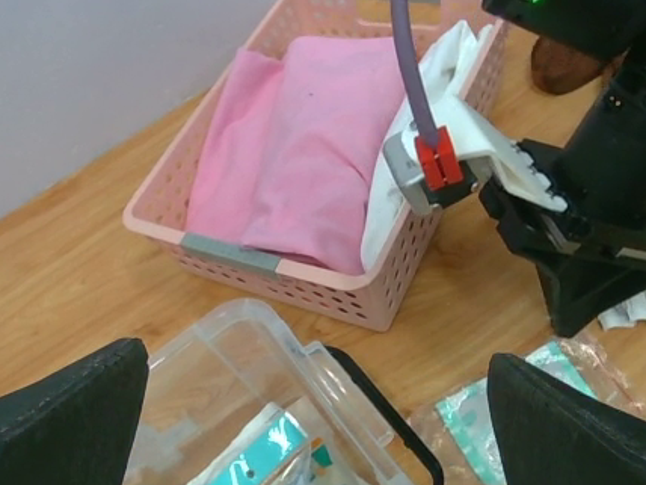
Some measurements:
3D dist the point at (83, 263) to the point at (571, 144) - 42.8 cm
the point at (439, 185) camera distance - 26.4 cm
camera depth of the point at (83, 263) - 54.2 cm
